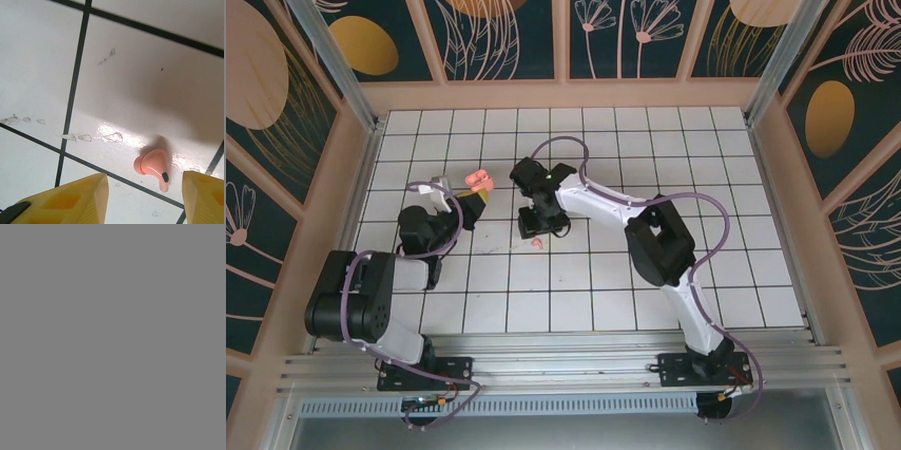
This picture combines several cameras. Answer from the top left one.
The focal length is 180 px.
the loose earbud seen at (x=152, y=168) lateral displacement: Right 0.005 m
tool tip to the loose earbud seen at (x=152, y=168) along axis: 0.011 m
